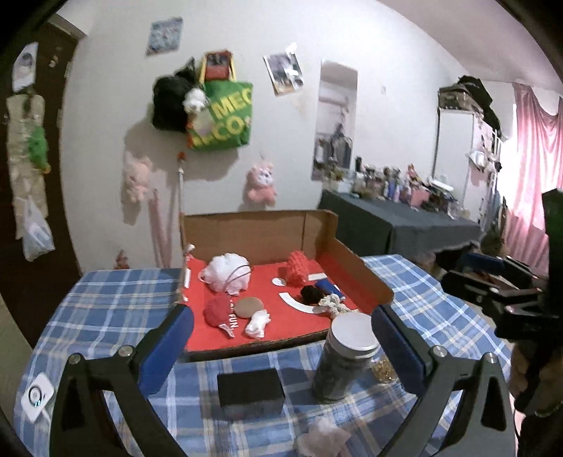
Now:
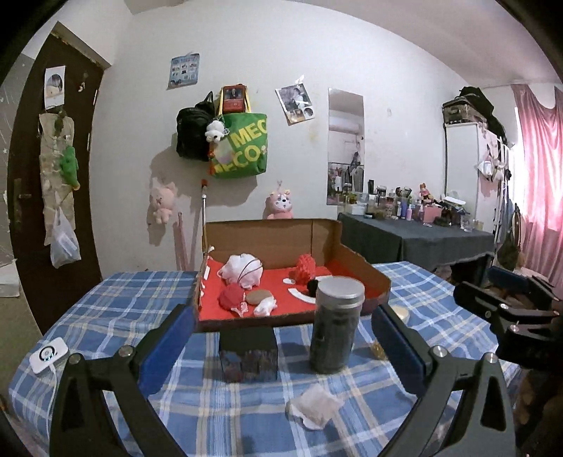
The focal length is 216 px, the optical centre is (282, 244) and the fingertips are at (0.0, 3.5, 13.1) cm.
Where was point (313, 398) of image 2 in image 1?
[320, 435]
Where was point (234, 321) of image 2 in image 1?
[226, 350]
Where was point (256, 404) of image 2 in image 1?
[264, 445]
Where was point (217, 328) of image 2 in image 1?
[207, 358]
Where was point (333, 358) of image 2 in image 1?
[338, 392]
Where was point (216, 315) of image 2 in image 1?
[204, 337]
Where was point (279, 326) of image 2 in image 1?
[277, 350]
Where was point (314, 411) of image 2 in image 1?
[322, 448]
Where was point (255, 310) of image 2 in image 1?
[248, 329]
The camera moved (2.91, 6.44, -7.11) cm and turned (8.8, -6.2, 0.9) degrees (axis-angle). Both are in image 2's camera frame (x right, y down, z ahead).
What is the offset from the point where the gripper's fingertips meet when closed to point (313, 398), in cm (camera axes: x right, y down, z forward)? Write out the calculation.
Same point in image 1: (320, 435)
Lens distortion: too large to triangulate
Estimated depth ≈ 20.2 cm
Right of the camera ≈ 3.6 cm
Down from the camera ≈ 18.0 cm
Offset = (right, down, depth) − fingertips = (3.6, 18.0, 20.2) − (0.0, 3.5, 13.1) = (3.6, 14.5, 7.1) cm
Between the fingers? no
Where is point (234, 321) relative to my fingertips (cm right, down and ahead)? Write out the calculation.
Same point in image 1: (226, 350)
Lens distortion: too large to triangulate
Estimated depth ≈ 31.2 cm
Right of the camera ≈ -7.4 cm
Down from the camera ≈ 11.9 cm
Offset = (right, down, depth) − fingertips = (-7.4, 11.9, 31.2) − (0.0, 3.5, 13.1) = (-7.4, 8.4, 18.1) cm
Between the fingers? no
